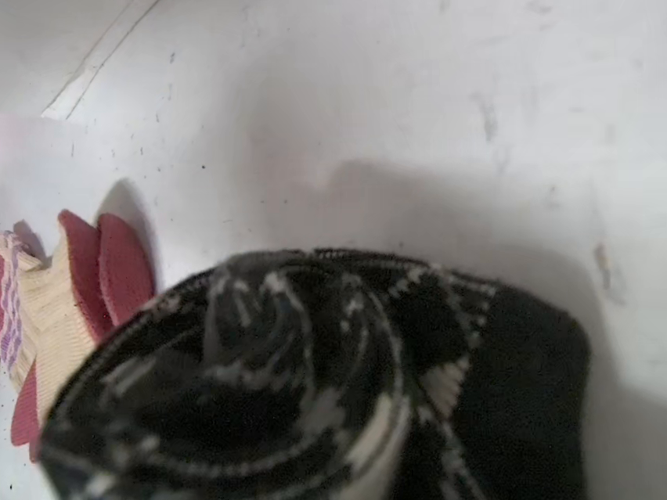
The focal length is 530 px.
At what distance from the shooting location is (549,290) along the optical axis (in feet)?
0.246

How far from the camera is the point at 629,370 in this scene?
0.217 ft

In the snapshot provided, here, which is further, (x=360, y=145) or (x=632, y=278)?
(x=360, y=145)

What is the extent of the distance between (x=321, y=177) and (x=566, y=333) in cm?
6.5

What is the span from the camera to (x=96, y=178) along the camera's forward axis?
25.9 cm

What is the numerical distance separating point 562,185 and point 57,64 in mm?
235

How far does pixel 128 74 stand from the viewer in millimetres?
224

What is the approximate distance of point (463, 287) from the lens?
79 millimetres

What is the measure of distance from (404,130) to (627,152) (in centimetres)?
4.2

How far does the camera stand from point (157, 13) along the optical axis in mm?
198

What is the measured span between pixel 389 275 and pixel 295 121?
54mm

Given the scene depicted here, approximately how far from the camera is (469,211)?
0.282ft

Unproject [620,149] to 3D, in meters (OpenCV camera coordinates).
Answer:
(0.038, -0.012, 0.066)

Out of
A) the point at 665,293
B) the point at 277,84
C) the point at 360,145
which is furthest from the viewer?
the point at 277,84

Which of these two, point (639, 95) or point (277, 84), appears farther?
point (277, 84)

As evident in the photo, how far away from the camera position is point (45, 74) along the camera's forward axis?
0.826 feet

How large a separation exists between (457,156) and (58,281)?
24.6cm

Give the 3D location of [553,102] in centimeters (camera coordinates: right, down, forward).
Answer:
(3.2, -2.0, 7.4)

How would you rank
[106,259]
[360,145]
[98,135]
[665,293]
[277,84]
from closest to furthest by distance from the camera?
[665,293] → [360,145] → [277,84] → [106,259] → [98,135]

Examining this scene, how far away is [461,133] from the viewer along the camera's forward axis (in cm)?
8.7

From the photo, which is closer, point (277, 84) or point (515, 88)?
point (515, 88)

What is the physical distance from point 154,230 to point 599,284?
170mm

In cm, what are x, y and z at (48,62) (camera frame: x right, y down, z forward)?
(-11.8, -7.3, 24.0)
